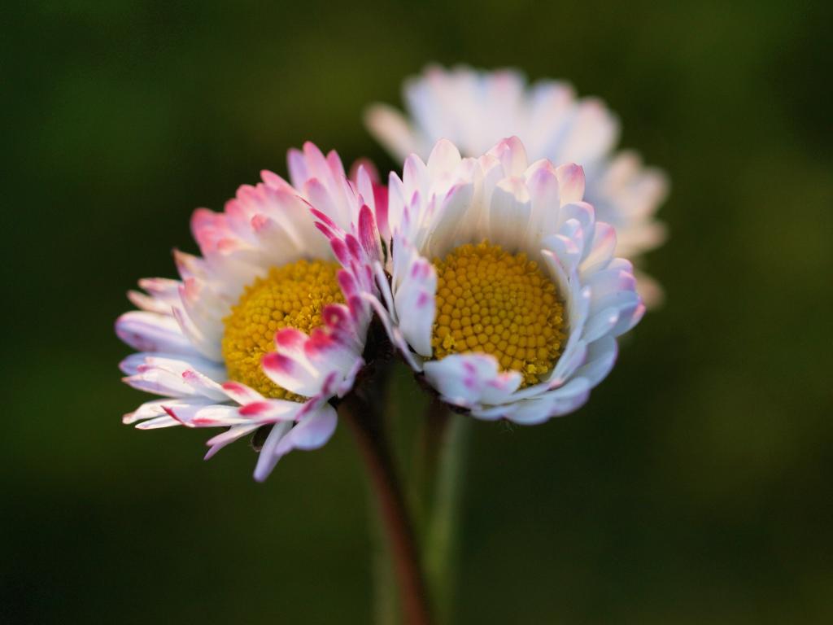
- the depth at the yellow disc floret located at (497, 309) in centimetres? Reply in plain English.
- In this image, the depth of the yellow disc floret located at (497, 309) is roughly 6.4cm.
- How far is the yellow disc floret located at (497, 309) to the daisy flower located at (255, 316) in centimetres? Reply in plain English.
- The straight-line distance between the yellow disc floret located at (497, 309) and the daisy flower located at (255, 316) is 1.3cm.
